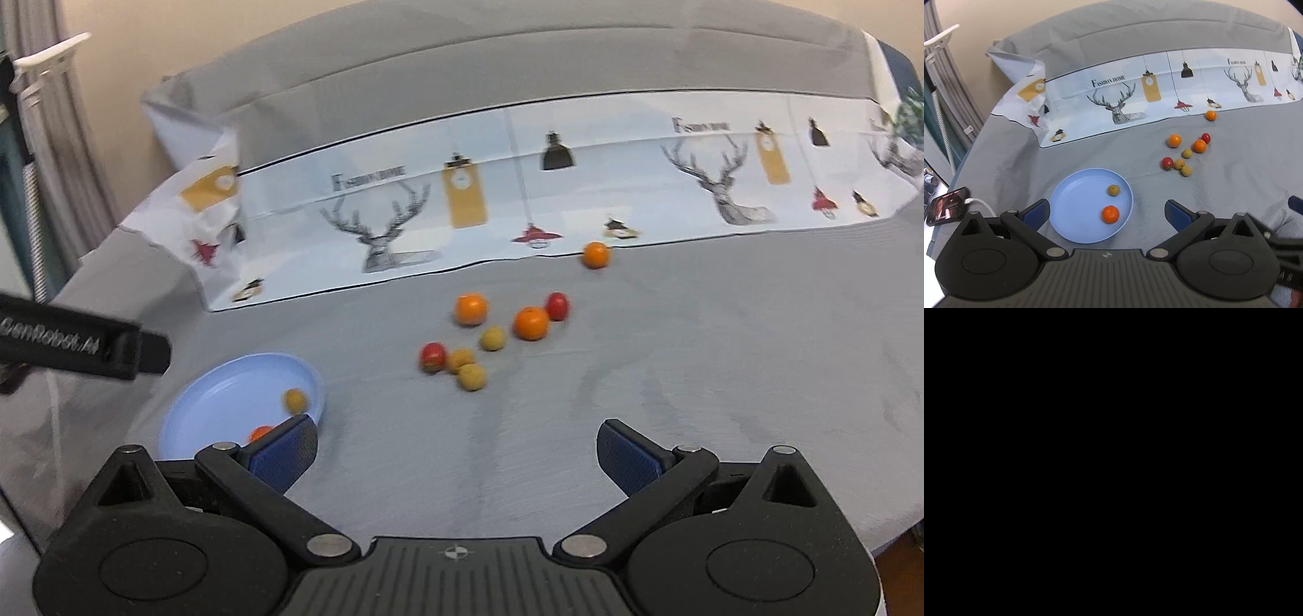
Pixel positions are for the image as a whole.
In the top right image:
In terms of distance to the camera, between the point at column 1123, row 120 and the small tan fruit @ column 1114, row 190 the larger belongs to the point at column 1123, row 120.
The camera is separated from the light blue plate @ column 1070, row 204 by forty centimetres.
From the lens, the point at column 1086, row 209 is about thirty-nine centimetres away.
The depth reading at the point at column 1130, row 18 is forty-nine centimetres.
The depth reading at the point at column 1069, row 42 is fifty-three centimetres.
